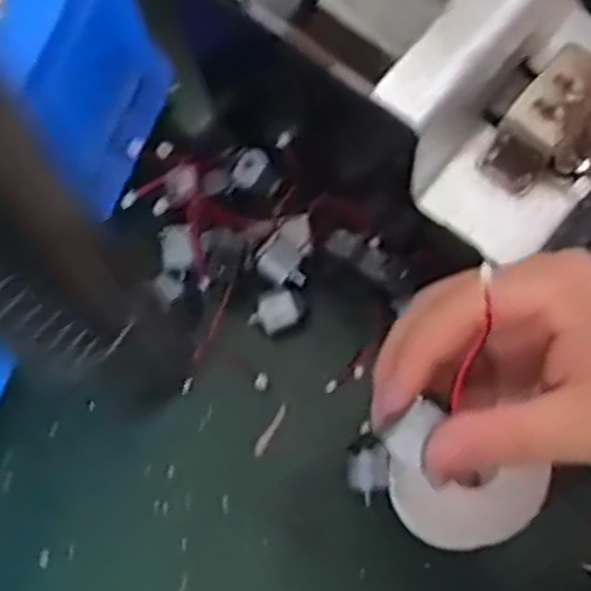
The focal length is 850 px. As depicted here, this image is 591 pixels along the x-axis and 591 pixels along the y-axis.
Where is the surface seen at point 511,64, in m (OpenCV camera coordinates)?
(0.090, -0.096, 0.351)

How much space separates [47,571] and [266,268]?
0.173 metres

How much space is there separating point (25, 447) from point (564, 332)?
0.265 metres

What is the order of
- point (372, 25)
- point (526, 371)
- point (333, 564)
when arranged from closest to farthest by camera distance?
point (526, 371) < point (372, 25) < point (333, 564)

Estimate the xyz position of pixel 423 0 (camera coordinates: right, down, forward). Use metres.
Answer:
(0.051, -0.117, 0.336)

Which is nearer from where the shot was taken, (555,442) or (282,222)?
(555,442)

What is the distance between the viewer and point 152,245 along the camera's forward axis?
42.4 cm

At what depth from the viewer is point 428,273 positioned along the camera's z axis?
41.0cm

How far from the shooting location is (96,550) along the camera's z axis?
1.308 feet

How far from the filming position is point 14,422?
407 millimetres

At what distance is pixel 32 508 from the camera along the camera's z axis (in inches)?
15.88

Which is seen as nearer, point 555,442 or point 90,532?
point 555,442

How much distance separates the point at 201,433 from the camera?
41.7cm

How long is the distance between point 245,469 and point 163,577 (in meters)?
0.061

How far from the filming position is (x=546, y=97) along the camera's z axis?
13.45 inches

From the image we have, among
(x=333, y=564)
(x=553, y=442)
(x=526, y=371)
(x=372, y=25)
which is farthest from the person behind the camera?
(x=333, y=564)

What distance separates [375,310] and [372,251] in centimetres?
3.0

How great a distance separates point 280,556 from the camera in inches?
15.59

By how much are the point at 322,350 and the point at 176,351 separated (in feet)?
0.235

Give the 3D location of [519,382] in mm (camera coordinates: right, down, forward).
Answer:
(77, 30, 288)

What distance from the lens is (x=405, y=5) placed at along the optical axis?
0.338 m

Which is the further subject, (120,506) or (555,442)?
(120,506)
